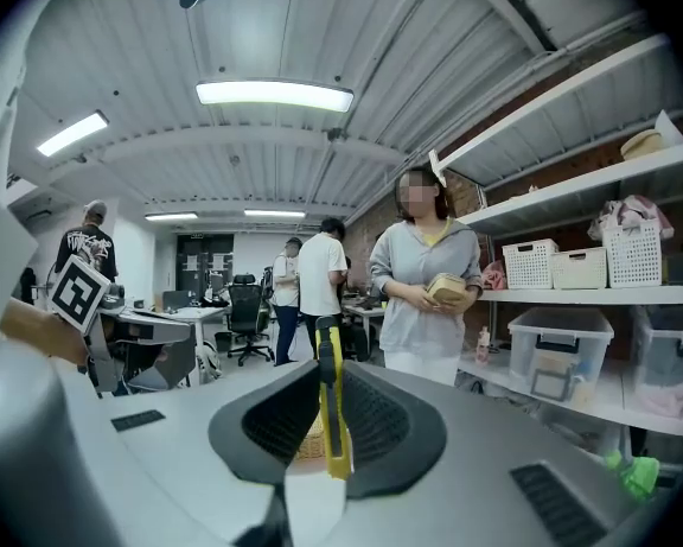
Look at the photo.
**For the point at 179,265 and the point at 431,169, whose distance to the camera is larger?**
the point at 179,265

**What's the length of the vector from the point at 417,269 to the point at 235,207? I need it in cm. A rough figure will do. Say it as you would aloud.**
four hundred seven centimetres

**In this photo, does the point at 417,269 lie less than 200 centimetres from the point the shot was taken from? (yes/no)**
yes

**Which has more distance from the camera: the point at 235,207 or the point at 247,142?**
the point at 235,207

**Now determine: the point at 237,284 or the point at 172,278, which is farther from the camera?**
the point at 172,278

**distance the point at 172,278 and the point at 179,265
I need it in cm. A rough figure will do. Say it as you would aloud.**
forty-six centimetres

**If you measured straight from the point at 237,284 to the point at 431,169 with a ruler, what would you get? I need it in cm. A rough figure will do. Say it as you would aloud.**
three hundred thirty-three centimetres

